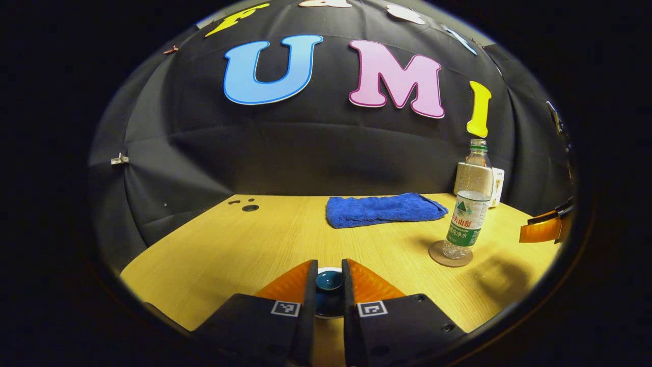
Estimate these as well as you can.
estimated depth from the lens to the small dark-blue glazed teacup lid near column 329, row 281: 4.1 in
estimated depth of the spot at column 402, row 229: 13.7 in
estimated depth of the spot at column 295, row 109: 16.5 in
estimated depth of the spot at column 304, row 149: 18.8 in
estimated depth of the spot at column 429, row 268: 7.8 in
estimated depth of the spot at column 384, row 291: 3.1 in
